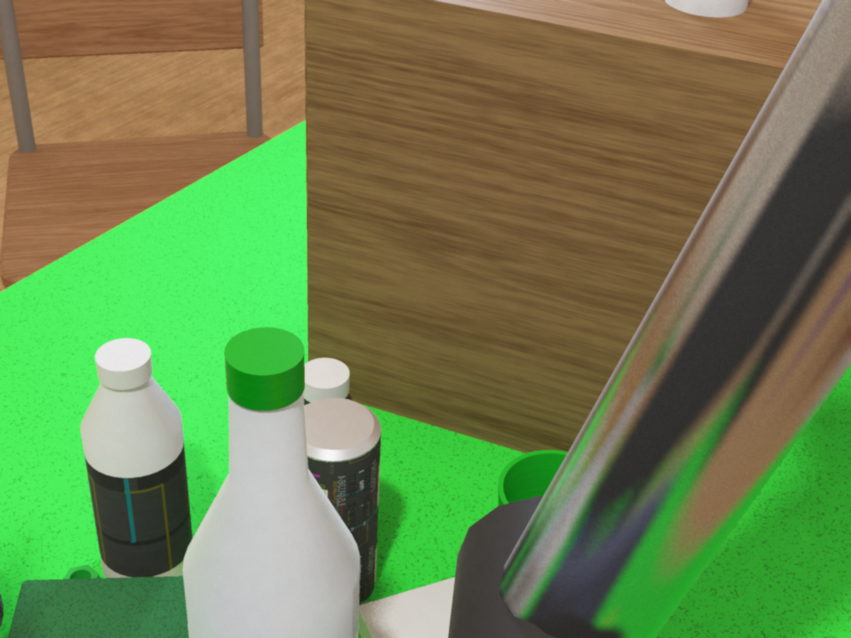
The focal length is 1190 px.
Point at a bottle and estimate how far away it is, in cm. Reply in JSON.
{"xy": [136, 467], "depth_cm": 67.4}
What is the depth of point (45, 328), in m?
0.950
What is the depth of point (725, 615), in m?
0.744
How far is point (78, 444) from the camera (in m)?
0.842
